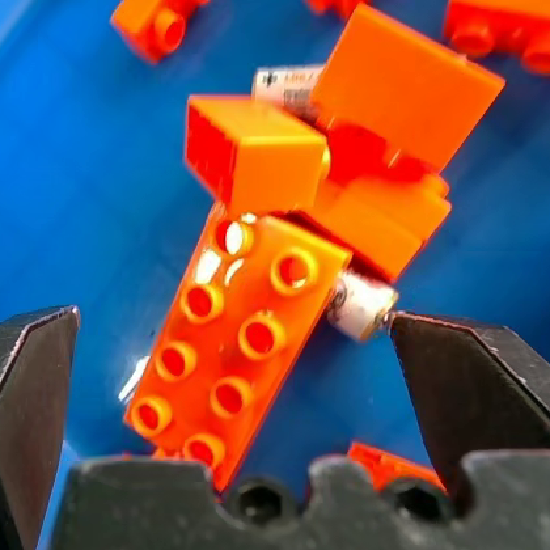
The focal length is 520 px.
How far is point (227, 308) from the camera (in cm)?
11.6
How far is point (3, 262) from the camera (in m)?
0.171
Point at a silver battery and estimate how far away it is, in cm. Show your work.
Location: (364, 300)
Edges: (345, 333), (372, 279)
Apparent size = √((372 − 345)² + (333 − 279)²) = 60 px
Actual size ≈ 1.4 cm
Depth = focal length × actual size ÷ apparent size = 520 × 1.4 ÷ 60 = 12.1 cm
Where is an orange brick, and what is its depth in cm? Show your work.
Location: (390, 81)
Edges: (332, 53), (473, 127)
Apparent size = √((473 − 332)² + (127 − 53)²) = 159 px
Actual size ≈ 3.2 cm
Depth = focal length × actual size ÷ apparent size = 520 × 3.2 ÷ 159 = 10.5 cm
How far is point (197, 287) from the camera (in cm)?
11.5
